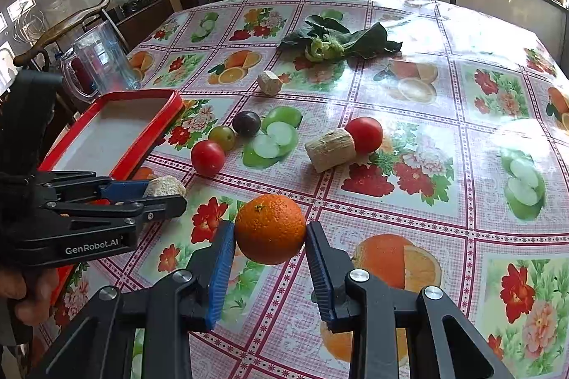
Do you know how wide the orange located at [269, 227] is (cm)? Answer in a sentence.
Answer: To grasp the orange located at [269, 227], the gripper must open about 3.3 cm.
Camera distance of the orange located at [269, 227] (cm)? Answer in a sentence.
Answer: The camera is separated from the orange located at [269, 227] by 11.0 cm.
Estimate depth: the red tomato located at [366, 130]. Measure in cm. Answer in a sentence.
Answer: Seen from the camera, the red tomato located at [366, 130] lies at a depth of 19.3 cm.
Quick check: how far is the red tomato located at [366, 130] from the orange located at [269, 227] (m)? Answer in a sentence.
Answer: The estimated distance from the orange located at [269, 227] to the red tomato located at [366, 130] is 0.126 m.
